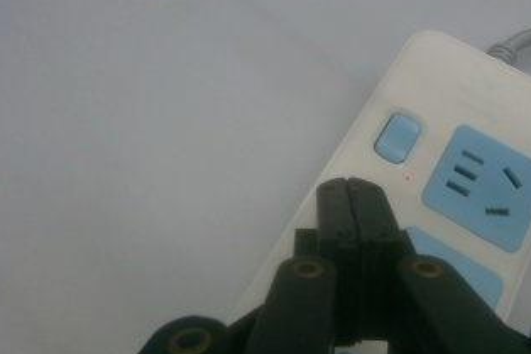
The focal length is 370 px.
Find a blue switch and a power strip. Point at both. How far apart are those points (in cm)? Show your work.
Blue switch: pixel (398, 138), depth ≈ 12.6 cm
Power strip: pixel (462, 136), depth ≈ 12.7 cm
Gap across the image ≈ 2.2 cm
Depth gap = 12.7 − 12.6 = 0.1 cm
Straight-line distance = √(gap across the image² + depth gap²) = √(2.2² + 0.1²) = 2.2 cm
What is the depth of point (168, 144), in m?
0.153
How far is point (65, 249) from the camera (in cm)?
13.8
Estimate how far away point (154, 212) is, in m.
0.144
